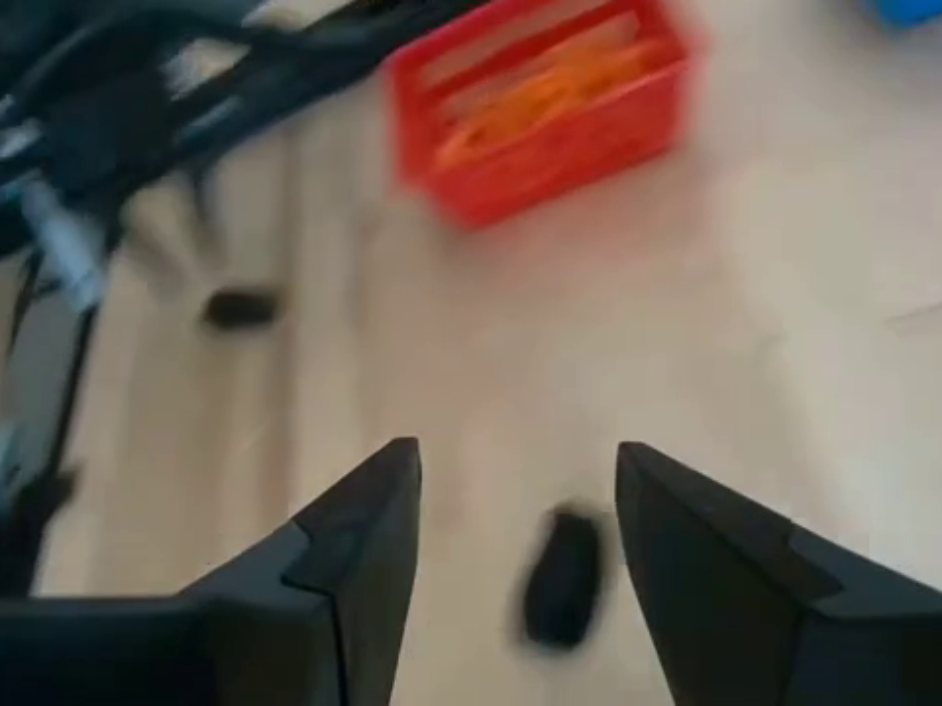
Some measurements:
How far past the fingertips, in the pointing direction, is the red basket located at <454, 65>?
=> 32.2 centimeters
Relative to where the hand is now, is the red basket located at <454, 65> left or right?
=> left
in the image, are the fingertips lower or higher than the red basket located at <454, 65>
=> lower
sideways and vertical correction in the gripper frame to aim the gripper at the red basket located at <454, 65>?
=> left by 1.8 centimeters / up by 8.6 centimeters
